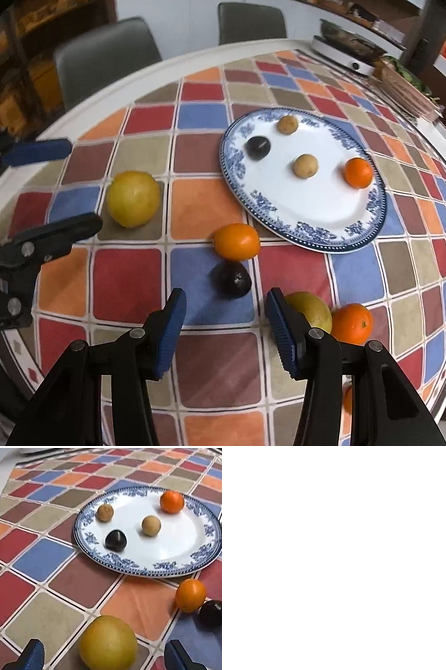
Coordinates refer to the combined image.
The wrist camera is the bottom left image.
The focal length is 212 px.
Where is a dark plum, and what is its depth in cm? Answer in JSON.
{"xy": [115, 540], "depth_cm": 26.0}
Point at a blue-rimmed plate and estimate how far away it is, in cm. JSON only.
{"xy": [206, 558], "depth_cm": 24.0}
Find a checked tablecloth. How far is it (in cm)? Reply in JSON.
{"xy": [44, 561], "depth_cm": 28.0}
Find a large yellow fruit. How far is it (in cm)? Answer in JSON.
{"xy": [108, 649], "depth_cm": 15.4}
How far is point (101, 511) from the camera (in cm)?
30.3
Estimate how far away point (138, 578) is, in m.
0.246
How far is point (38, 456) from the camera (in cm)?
63.2
